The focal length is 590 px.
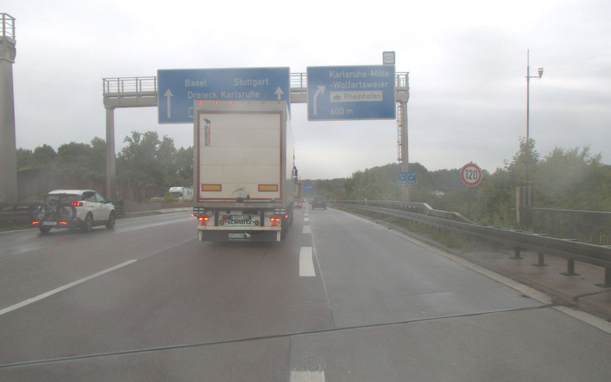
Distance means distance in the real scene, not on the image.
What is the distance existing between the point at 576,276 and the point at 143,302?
24.1ft

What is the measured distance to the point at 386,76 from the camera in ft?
130

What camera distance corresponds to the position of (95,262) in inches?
503

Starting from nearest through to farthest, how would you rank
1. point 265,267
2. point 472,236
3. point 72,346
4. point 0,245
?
point 72,346 → point 265,267 → point 472,236 → point 0,245

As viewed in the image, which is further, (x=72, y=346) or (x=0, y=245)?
(x=0, y=245)

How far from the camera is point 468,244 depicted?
52.8 ft

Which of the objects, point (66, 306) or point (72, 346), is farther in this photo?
point (66, 306)

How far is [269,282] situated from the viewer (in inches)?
392

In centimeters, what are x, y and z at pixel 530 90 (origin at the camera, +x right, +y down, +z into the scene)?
(645, -274, 1684)

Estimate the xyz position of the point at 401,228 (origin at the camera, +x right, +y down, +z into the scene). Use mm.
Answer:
(4234, 1552, 25759)

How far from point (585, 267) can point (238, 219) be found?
8.27 meters

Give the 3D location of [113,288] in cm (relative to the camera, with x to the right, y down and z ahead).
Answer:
(-307, 148, 936)

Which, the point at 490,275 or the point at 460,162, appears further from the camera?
the point at 460,162

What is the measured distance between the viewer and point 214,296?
8641 mm

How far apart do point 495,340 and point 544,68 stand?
12.8 metres

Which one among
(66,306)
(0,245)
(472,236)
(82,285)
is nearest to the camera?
(66,306)

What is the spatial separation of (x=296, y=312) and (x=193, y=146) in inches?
345

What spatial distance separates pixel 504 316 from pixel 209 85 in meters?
34.7

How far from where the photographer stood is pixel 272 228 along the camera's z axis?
15.3m

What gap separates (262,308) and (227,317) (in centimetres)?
77

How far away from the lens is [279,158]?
50.6ft

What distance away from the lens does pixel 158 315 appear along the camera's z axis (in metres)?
7.27

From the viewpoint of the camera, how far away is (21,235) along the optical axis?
19.2 m
